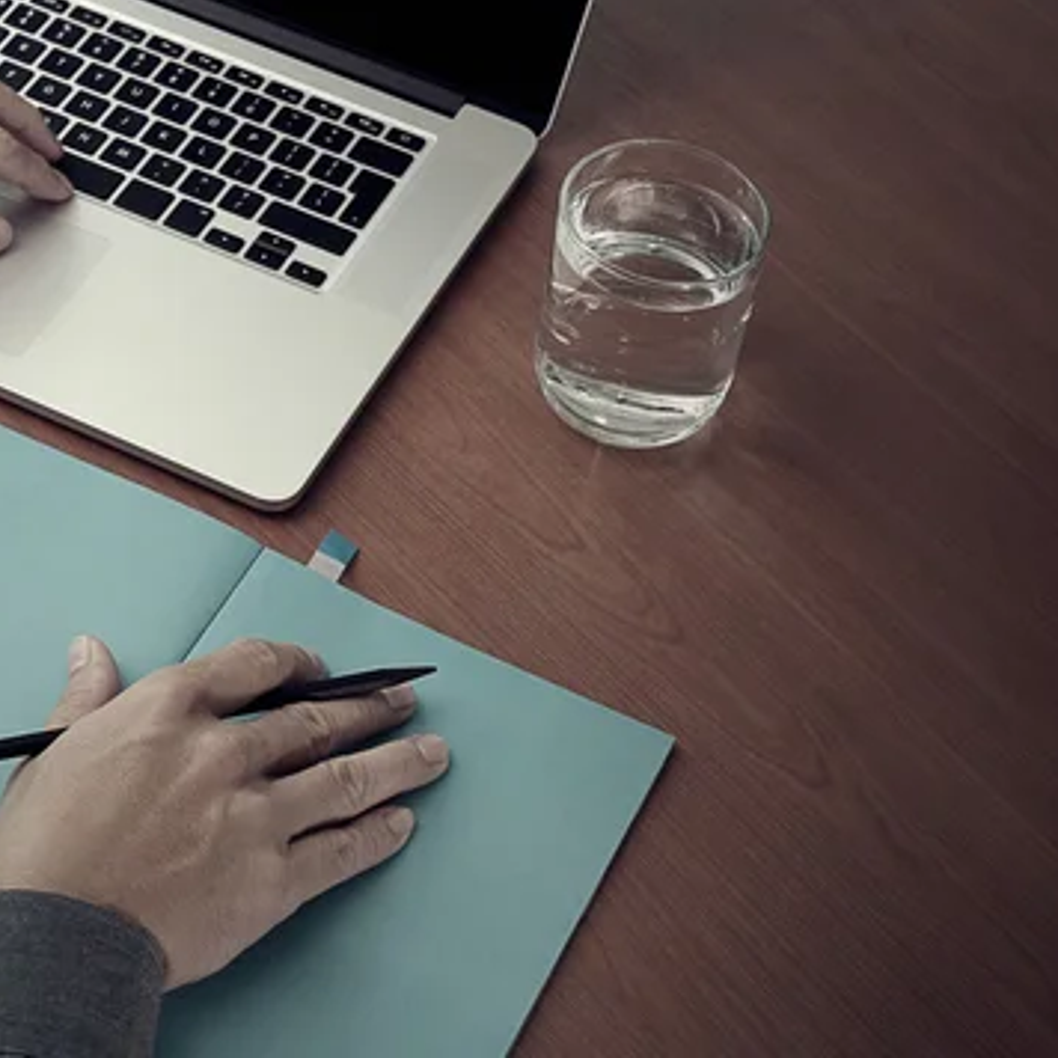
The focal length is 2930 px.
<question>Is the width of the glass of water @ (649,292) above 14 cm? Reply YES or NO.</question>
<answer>NO</answer>
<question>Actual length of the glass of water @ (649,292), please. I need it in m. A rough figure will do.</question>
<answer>0.12 m</answer>
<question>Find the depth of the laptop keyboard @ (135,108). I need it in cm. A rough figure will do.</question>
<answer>124 cm</answer>
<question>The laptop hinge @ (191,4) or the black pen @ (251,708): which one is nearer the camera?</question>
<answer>the black pen</answer>
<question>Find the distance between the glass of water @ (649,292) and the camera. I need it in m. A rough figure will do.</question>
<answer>1.14 m</answer>
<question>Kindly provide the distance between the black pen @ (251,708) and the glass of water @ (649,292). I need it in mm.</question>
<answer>230 mm</answer>
